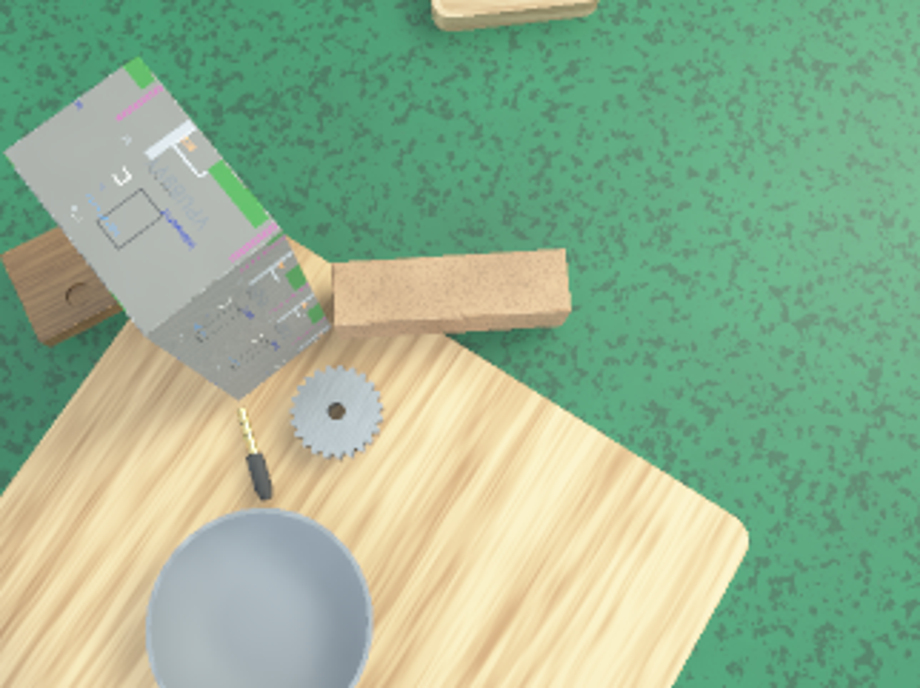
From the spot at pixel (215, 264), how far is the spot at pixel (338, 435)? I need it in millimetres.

204

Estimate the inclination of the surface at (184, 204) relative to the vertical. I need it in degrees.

90

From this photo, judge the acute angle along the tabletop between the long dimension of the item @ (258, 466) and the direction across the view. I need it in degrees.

71

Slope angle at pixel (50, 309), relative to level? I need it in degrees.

0

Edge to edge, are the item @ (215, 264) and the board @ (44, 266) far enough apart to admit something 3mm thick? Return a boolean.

True

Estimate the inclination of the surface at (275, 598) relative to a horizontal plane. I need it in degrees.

0

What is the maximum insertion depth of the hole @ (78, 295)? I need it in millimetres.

5

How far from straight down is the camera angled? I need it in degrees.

11

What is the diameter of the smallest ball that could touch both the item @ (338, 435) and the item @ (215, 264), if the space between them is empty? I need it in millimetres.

17

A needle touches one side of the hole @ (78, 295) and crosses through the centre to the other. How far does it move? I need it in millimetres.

16

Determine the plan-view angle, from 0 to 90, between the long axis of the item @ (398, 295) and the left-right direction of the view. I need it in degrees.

4

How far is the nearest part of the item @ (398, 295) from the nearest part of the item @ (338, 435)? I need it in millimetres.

19

